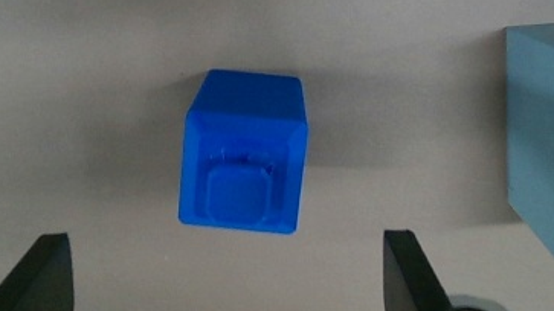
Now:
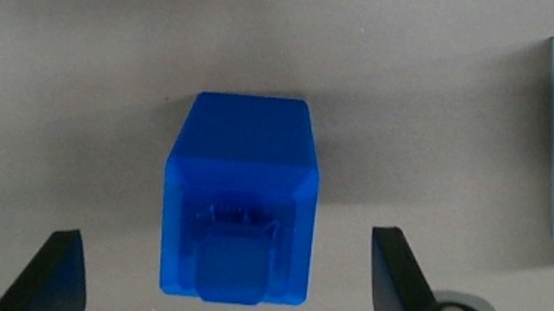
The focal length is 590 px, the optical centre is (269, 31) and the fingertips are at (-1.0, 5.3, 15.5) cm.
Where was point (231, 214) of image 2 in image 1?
[237, 157]
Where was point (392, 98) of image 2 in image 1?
[372, 76]
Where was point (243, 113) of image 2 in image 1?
[246, 85]
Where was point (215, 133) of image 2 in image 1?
[225, 97]
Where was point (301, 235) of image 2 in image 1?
[292, 175]
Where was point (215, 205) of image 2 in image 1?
[225, 149]
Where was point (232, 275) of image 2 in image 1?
[238, 203]
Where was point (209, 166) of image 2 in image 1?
[221, 119]
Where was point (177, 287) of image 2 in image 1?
[193, 217]
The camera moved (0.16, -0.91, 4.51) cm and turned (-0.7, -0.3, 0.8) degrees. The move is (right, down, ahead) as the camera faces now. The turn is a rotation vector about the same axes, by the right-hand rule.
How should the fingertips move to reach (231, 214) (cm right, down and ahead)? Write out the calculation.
Same point in image 1: (237, 157)
Lens distortion: small
Without the rotation = (237, 157) rotated by (0.7, 0.3, -0.8) degrees = (242, 150)
Parallax in y = 150 - 214 = -64 px
Pixels from centre = 150 - 31 = 119 px
Depth = (focal length * move down - pixels from centre * move ahead) / parallax = (590 * (-0.91) - 119 * 4.51) / (-64) = (-536.9 - 536.69) / (-64) = -1073.59 / (-64) = 16.8 cm
Right of the camera = (x - centre x) * depth / focal length = (231 - 269) * 16.8 / 590 = -1.1 cm
Down from the camera = (y - centre y) * depth / focal length = (214 - 31) * 16.8 / 590 = 5.2 cm
From the fingertips = (right, down, depth) - fingertips = (-1.1, 5.2, 16.8) - (-1.0, 5.3, 15.5) = (-0.1, -0.1, 1.3) cm
Would the fingertips close on that exact spot? maybe
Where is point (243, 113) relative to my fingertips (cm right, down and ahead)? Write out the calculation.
Same point in image 1: (246, 85)
Lens distortion: small
Without the rotation = (246, 85) rotated by (0.7, 0.3, -0.8) degrees = (250, 78)
Parallax in y = 78 - 113 = -35 px
Pixels from centre = 78 - 31 = 47 px
Depth = (focal length * move down - pixels from centre * move ahead) / parallax = (590 * (-0.91) - 47 * 4.51) / (-35) = (-536.9 - 211.97) / (-35) = -748.87 / (-35) = 21.4 cm
Right of the camera = (x - centre x) * depth / focal length = (243 - 269) * 21.4 / 590 = -0.9 cm
Down from the camera = (y - centre y) * depth / focal length = (113 - 31) * 21.4 / 590 = 3.0 cm
From the fingertips = (right, down, depth) - fingertips = (-0.9, 3.0, 21.4) - (-1.0, 5.3, 15.5) = (0.1, -2.3, 5.9) cm
Would the fingertips close on that exact spot? no
